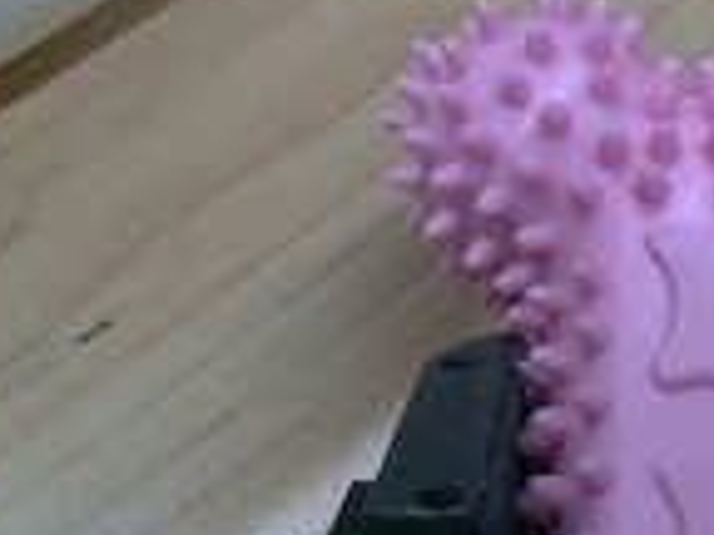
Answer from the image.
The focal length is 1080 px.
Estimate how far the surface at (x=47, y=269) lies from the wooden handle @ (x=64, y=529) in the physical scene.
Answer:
not visible
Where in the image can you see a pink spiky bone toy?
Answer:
(x=701, y=438)
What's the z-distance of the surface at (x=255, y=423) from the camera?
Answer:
approximately 0.139 m
